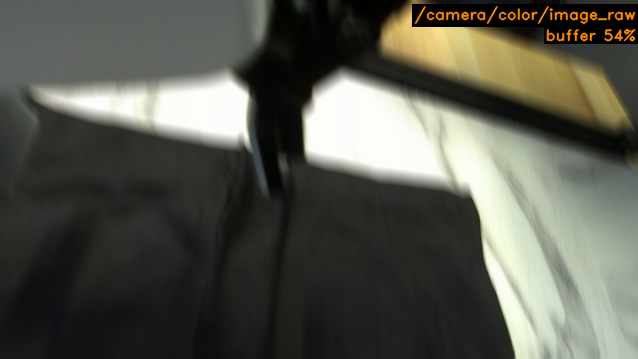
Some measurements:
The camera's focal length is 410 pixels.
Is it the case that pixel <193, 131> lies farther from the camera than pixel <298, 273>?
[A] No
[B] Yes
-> B
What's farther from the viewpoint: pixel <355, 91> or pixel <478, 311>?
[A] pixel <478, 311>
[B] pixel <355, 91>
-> B
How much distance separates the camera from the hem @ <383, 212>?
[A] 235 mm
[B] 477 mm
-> A
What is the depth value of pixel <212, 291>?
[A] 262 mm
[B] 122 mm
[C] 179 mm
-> C
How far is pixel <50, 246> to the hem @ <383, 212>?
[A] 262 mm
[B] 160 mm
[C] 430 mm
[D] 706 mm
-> B
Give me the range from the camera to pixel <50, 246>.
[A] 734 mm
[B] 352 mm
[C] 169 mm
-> C
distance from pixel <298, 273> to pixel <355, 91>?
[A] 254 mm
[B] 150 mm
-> B
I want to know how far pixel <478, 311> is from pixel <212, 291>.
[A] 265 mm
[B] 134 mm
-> B
